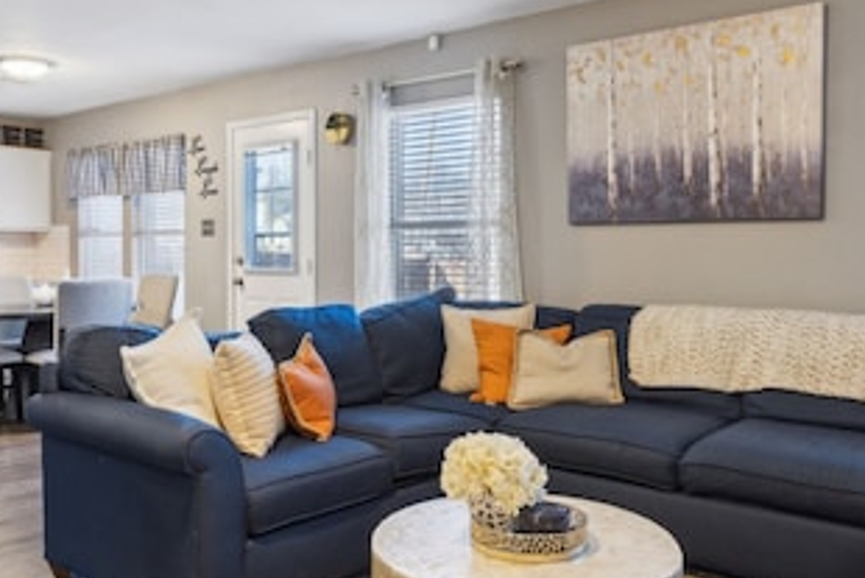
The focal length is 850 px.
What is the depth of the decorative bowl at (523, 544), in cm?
200.0
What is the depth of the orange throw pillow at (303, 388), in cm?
305.9
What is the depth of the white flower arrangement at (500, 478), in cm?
198.3
